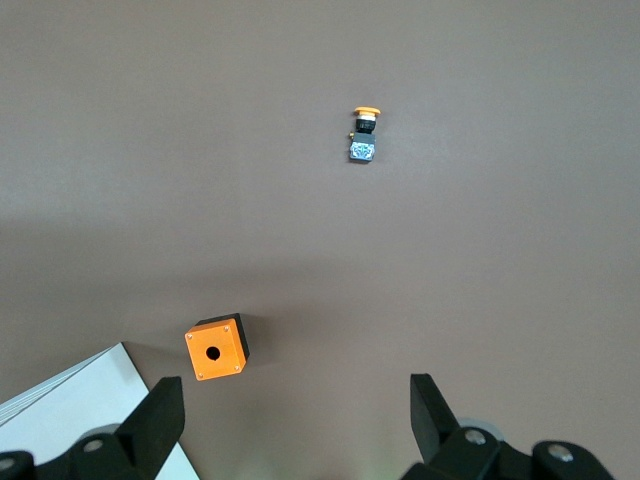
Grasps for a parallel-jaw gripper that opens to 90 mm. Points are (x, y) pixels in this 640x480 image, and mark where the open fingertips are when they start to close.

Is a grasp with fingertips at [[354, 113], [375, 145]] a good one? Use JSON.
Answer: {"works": false, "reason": "finger_hits_object"}

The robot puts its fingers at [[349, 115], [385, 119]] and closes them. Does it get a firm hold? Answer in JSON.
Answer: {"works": true}

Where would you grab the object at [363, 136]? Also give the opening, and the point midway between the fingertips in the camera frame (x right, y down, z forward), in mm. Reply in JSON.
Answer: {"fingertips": [[347, 133], [380, 138]], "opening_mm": 51, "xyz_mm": [64, -163, 595]}

